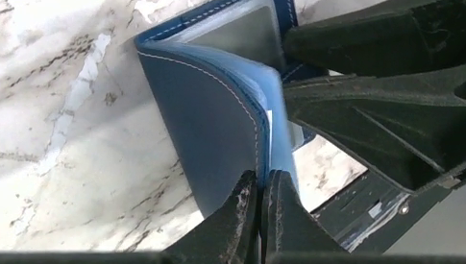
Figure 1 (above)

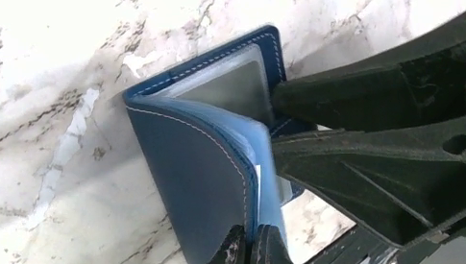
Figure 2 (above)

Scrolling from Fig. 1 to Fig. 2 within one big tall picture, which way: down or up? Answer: Up
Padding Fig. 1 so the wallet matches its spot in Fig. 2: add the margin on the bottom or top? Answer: Top
